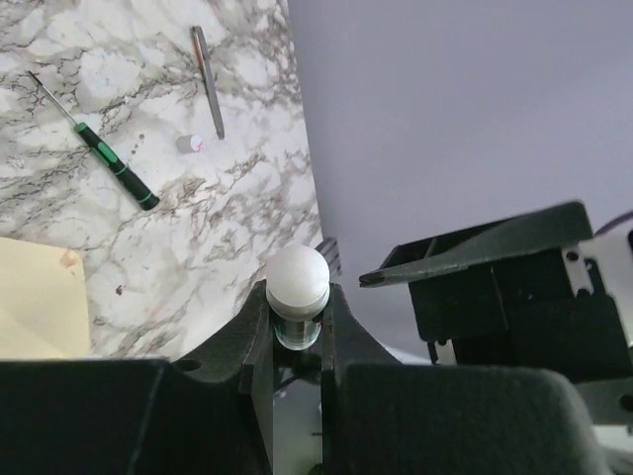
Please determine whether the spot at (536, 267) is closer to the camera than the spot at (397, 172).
Yes.

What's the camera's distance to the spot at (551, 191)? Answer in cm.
63.0 centimetres.

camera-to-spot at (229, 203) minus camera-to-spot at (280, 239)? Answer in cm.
-12.2 centimetres.

